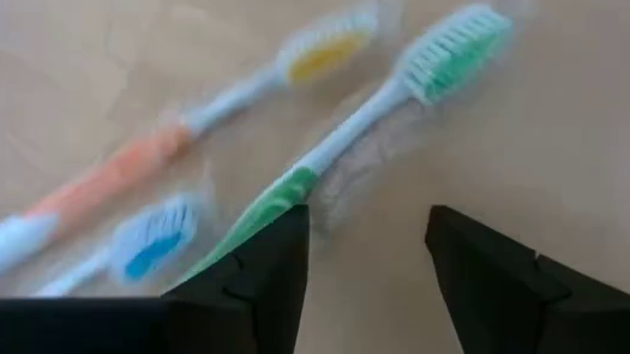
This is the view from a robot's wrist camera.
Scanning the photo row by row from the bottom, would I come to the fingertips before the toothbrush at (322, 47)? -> Yes.
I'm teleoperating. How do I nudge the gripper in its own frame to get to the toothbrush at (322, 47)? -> Shift 1.4 cm to the left, 4.4 cm up and 3.1 cm forward.
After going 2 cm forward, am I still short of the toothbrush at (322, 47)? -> yes
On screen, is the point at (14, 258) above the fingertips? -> No.
